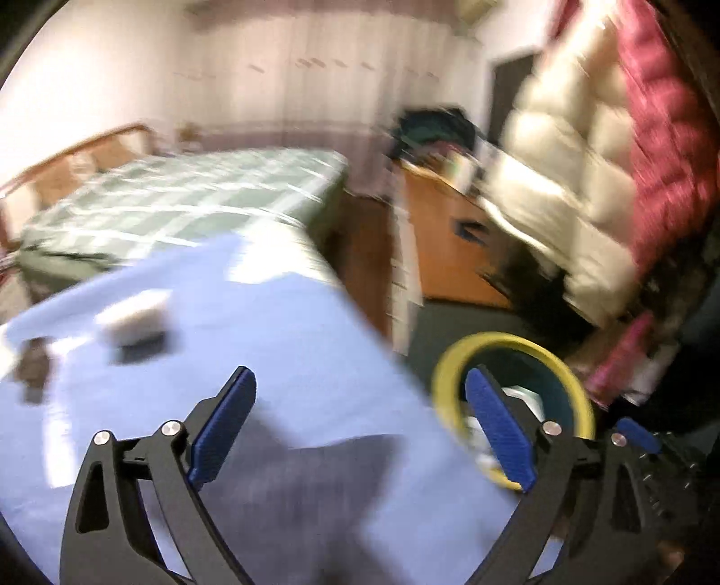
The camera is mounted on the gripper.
Determine whether the point at 302,286 or the point at 425,170 is closer to the camera.
the point at 302,286
Can you see whether the point at 455,357 or the point at 384,86 is farther from the camera?
the point at 384,86
Next, the distance between the point at 349,353 and the point at 241,382. Answer in mm.
173 mm
How much extra depth does the point at 339,258 have over the point at 349,353, in mm?
1703 mm
